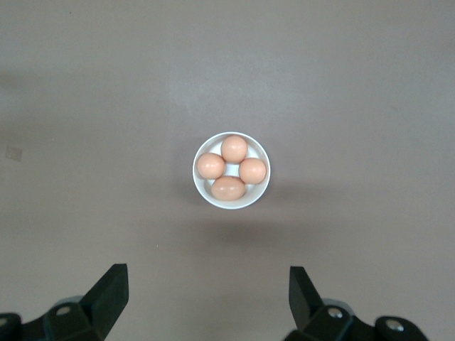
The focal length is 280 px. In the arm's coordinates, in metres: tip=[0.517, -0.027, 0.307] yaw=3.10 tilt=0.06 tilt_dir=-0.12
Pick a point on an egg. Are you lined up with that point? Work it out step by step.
Egg: pixel (228, 188)
Going straight down, the gripper lands at: (230, 190)
Offset right in the picture ≈ -0.003 m
Offset up in the picture ≈ 0.004 m
Picture right, in the arm's axes = (cos(yaw), sin(yaw)) = (cos(3.10), sin(3.10)) = (-0.999, 0.042)
Picture up, in the arm's axes = (-sin(yaw), cos(yaw)) = (-0.042, -0.999)
Move = offset right * picture right + offset up * picture up = -0.003 * (-0.999, 0.042) + 0.004 * (-0.042, -0.999) = (0.003, -0.004) m
Goal = tip + move = (0.517, -0.027) + (0.003, -0.004) = (0.520, -0.031) m
Distance to move = sqrt(0.003^2 + (-0.004)^2) = 0.005 m
Lined up (within 0.02 m)? 0.005 < 0.02, so yes
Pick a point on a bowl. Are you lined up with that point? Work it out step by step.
Bowl: pixel (212, 145)
Going straight down, the gripper lands at: (230, 190)
Offset right in the picture ≈ -0.030 m
Offset up in the picture ≈ 0.070 m
Picture right, in the arm's axes = (cos(yaw), sin(yaw)) = (cos(3.10), sin(3.10)) = (-0.999, 0.042)
Picture up, in the arm's axes = (-sin(yaw), cos(yaw)) = (-0.042, -0.999)
Move = offset right * picture right + offset up * picture up = -0.030 * (-0.999, 0.042) + 0.070 * (-0.042, -0.999) = (0.027, -0.071) m
Goal = tip + move = (0.517, -0.027) + (0.027, -0.071) = (0.544, -0.098) m
Distance to move = sqrt(0.027^2 + (-0.071)^2) = 0.076 m
Lined up (within 0.02 m)? 0.076 >= 0.02, so no
